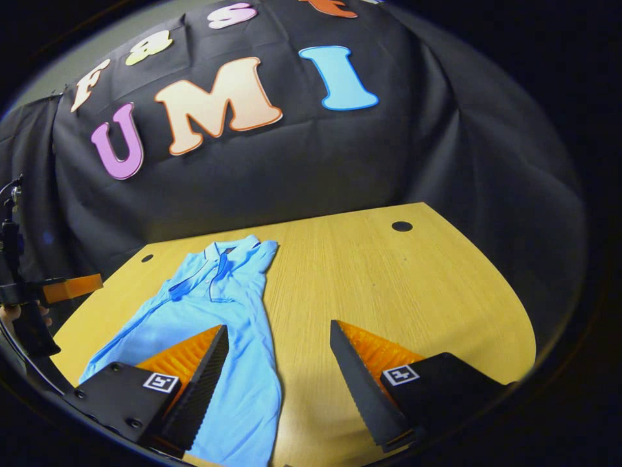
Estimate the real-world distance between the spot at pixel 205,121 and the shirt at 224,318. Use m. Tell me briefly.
Looks like 0.572m.
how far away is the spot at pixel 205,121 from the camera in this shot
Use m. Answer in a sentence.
Its depth is about 0.452m.
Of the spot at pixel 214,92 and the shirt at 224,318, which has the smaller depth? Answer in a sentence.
The nearer one is the shirt at 224,318.
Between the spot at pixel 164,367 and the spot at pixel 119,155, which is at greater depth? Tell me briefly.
Probably the spot at pixel 119,155.
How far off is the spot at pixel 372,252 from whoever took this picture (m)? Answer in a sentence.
Its depth is about 0.422m.
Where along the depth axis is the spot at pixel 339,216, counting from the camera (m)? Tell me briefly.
0.606m.
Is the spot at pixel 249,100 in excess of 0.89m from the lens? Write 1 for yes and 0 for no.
0
